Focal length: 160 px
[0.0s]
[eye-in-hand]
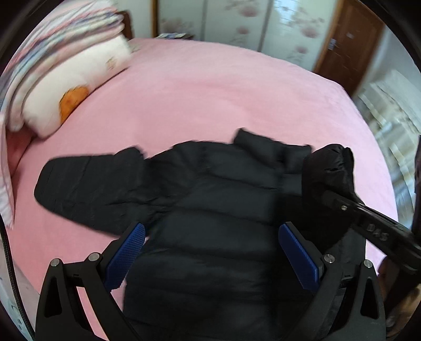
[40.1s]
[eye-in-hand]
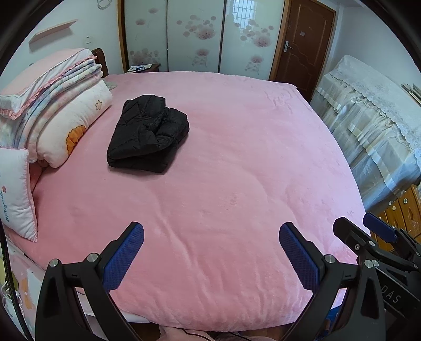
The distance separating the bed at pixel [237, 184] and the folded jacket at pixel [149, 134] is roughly 12.5in.
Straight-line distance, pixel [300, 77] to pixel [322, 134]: 85.4in.
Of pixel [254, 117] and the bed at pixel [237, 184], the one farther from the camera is pixel [254, 117].
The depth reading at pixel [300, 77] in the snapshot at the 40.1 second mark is 81.4in.
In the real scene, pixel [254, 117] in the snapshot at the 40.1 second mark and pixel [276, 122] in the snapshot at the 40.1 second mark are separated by 4.8in, point to point.
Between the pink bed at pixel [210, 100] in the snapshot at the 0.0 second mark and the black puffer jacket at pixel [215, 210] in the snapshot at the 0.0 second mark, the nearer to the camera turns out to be the black puffer jacket.
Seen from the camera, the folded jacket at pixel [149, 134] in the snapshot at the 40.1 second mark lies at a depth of 17.1in.
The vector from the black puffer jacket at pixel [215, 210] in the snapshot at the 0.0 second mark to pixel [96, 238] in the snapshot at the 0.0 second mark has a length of 10.0in.
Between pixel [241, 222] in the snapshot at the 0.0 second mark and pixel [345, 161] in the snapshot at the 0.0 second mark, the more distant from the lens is pixel [241, 222] in the snapshot at the 0.0 second mark.
